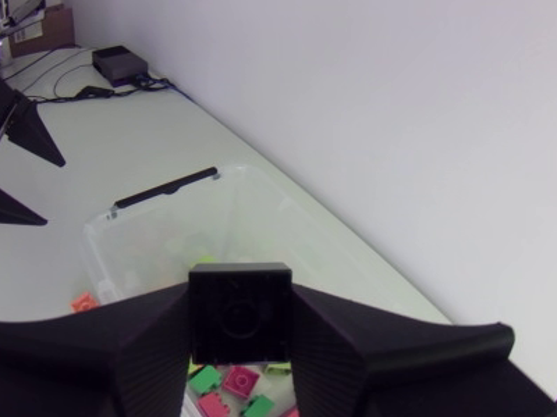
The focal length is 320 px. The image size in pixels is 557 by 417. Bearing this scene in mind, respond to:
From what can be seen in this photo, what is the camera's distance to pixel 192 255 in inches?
13.89

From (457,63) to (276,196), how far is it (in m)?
0.29

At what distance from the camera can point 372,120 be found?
0.46m

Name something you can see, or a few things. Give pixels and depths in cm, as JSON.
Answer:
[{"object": "dark brick", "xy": [240, 299], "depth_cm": 9.5}, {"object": "container", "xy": [126, 236], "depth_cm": 26.8}]

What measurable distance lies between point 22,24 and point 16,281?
100.8 cm

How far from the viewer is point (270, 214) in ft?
1.05

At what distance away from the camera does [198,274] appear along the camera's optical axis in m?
0.09

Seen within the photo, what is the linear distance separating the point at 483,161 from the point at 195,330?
0.40 m

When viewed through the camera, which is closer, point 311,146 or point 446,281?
point 446,281

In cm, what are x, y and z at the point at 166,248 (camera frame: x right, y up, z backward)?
(-11.7, -4.2, -31.6)

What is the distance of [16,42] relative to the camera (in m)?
1.26

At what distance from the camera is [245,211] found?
1.126 ft

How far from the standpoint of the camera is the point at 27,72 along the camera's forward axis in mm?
795

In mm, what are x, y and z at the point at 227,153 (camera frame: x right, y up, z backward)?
(-103, 113, -638)

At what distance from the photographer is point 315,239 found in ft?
0.94

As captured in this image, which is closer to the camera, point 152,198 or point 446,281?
point 152,198

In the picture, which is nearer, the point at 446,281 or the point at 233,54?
the point at 446,281

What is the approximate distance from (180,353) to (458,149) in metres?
0.42
